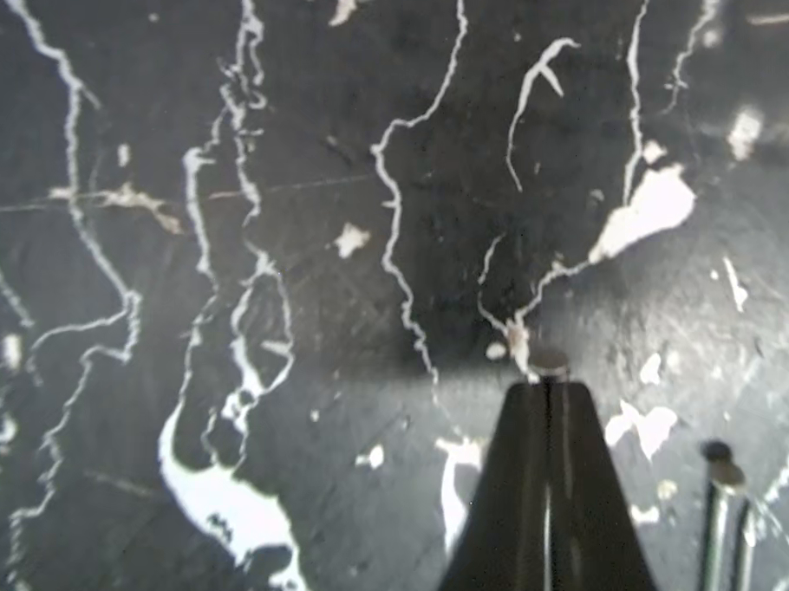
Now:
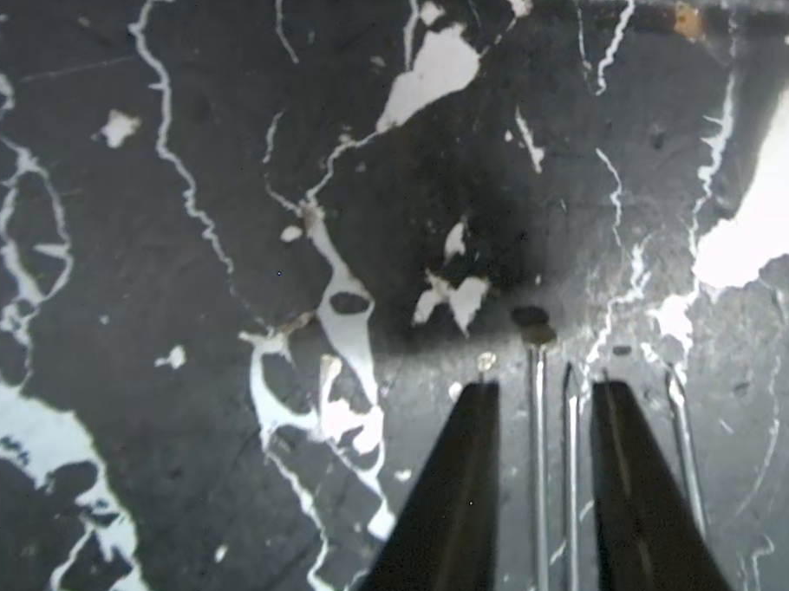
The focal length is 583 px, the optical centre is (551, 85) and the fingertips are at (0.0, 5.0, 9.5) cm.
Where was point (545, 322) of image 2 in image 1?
[729, 458]
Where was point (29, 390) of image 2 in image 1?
[241, 474]
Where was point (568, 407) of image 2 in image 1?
[743, 543]
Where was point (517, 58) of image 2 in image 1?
[731, 200]
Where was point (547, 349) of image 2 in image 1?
[729, 485]
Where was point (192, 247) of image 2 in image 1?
[402, 356]
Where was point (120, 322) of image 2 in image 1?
[328, 420]
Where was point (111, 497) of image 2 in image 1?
[300, 581]
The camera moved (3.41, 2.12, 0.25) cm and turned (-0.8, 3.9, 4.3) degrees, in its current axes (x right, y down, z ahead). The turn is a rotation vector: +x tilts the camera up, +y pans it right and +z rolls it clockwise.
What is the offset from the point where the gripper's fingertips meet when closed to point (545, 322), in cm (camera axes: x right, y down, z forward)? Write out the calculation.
Same point in image 1: (729, 458)
Lens distortion: small
Without the rotation = (729, 458) rotated by (0.8, -3.9, -4.3) degrees = (711, 427)
Parallax in x = 711 − 545 = 166 px
Pixels from centre = 711 − 551 = 160 px
Depth = (focal length × move right − pixels from centre × move ahead) / parallax = (583 × 3.41 − 160 × 0.25) / 166 = (1988.03 − 40) / 166 = 1948.03 / 166 = 11.7 cm
Right of the camera ≈ -0.1 cm
Down from the camera ≈ 4.5 cm
Offset = (right, down, depth) − fingertips = (-0.1, 4.5, 11.7) − (0.0, 5.0, 9.5) = (-0.1, -0.5, 2.2) cm
Would closing now pinch that exact spot? no
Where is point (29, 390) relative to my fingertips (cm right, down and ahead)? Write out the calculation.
Same point in image 1: (241, 474)
Lens distortion: small
Without the rotation = (241, 474) rotated by (0.8, -3.9, -4.3) degrees = (223, 501)
Parallax in x = 223 − 29 = 194 px
Pixels from centre = 223 − 551 = -328 px
Depth = (focal length × move right − pixels from centre × move ahead) / parallax = (583 × 3.41 − (-328) × 0.25) / 194 = (1988.03 − (-82)) / 194 = 2070.03 / 194 = 10.7 cm
Right of the camera ≈ -9.6 cm
Down from the camera ≈ 5.3 cm
Offset = (right, down, depth) − fingertips = (-9.6, 5.3, 10.7) − (0.0, 5.0, 9.5) = (-9.6, 0.3, 1.2) cm
Would closing now pinch that exact spot? no
